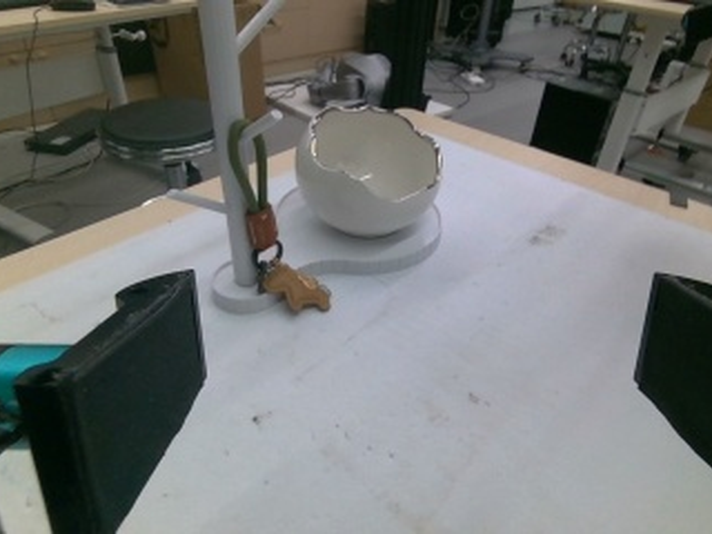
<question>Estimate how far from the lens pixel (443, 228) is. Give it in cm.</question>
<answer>Approx. 50.5 centimetres.</answer>
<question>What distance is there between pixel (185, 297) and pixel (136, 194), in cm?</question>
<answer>Approx. 190.4 centimetres.</answer>
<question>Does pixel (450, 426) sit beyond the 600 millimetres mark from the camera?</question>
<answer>No.</answer>
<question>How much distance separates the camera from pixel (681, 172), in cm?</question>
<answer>Approx. 216.0 centimetres.</answer>
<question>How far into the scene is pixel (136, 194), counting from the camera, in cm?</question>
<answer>Approx. 179.8 centimetres.</answer>
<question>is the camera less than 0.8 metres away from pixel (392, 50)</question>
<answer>No.</answer>
